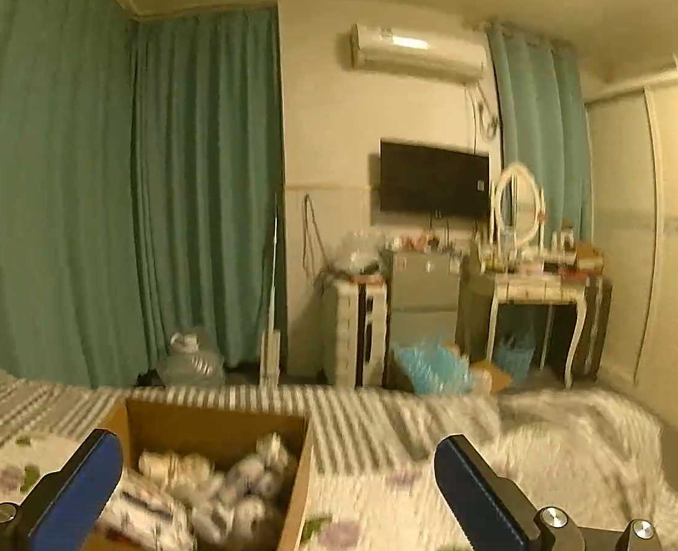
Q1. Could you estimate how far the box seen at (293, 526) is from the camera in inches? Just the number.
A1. 9.7

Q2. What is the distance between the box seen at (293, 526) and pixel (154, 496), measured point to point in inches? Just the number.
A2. 5.2

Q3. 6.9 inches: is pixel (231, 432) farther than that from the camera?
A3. yes

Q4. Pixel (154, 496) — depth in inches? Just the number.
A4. 10.4

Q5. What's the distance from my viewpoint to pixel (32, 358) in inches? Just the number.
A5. 38.8

